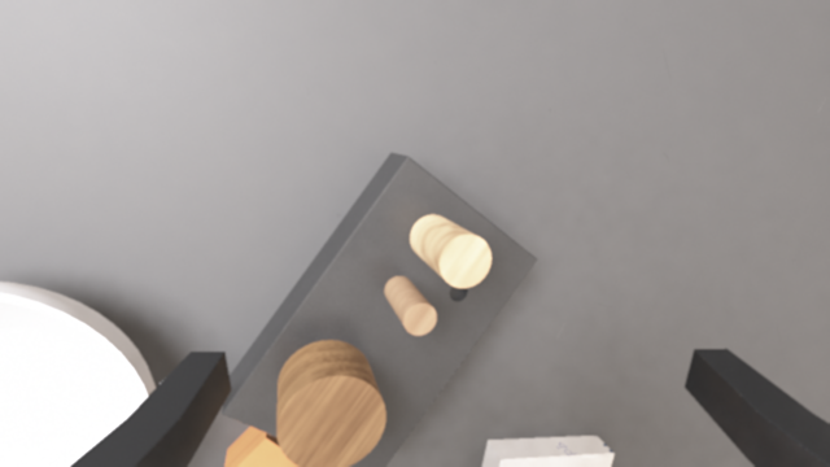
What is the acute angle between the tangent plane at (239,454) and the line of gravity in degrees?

1

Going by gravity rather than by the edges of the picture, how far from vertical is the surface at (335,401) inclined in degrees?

90

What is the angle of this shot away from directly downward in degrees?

21

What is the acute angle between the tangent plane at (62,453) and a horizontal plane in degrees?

28

